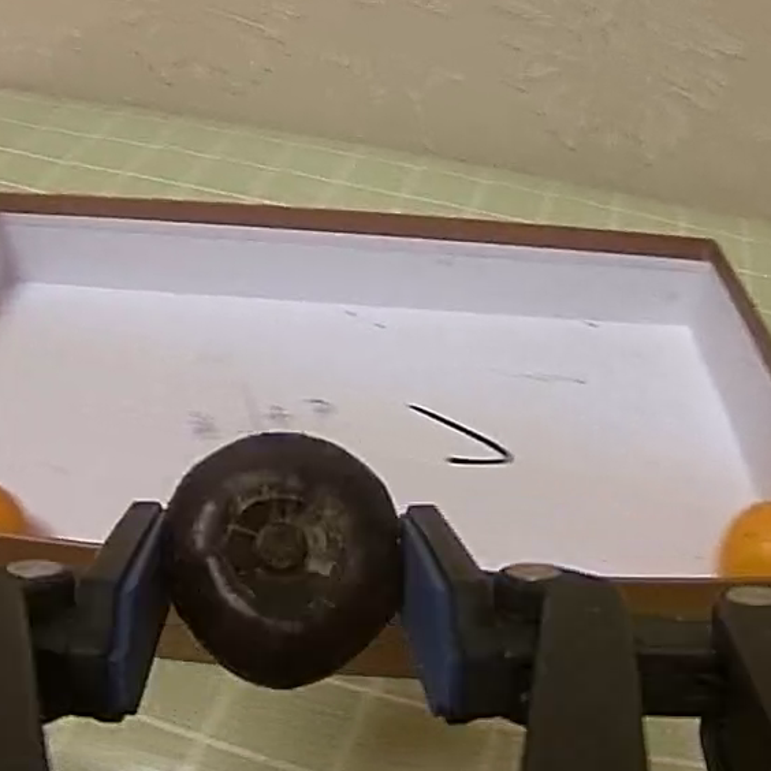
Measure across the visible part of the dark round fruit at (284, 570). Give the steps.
Actual span ≈ 3.6 cm
Endpoints: (272, 434), (295, 685)
Apparent span = √((295 - 272)² + (685 - 434)²) = 252 px
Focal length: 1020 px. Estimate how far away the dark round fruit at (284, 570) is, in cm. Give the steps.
Distance from the camera = focal length × actual span / apparent span = 1020 × 3.6 / 252 = 14.6 cm
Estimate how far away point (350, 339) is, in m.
0.43
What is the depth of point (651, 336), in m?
0.44
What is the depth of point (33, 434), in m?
0.37
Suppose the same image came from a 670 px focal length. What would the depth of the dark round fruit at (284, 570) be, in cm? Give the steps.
Distance from the camera = focal length × actual span / apparent span = 670 × 3.6 / 252 = 9.6 cm
